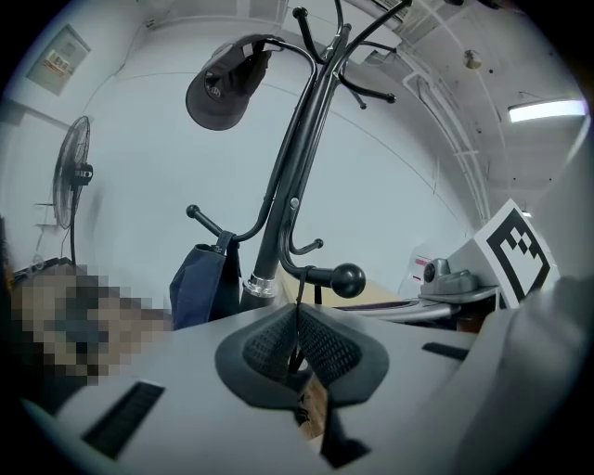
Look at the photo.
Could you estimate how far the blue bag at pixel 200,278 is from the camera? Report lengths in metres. 0.173 metres.
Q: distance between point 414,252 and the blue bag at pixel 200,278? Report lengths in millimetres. 2210 millimetres.
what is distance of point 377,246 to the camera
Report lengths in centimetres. 136.3 centimetres.
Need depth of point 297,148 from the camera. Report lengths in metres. 0.178 metres.
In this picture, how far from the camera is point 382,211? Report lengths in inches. 51.9 inches.
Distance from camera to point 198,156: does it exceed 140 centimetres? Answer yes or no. No.
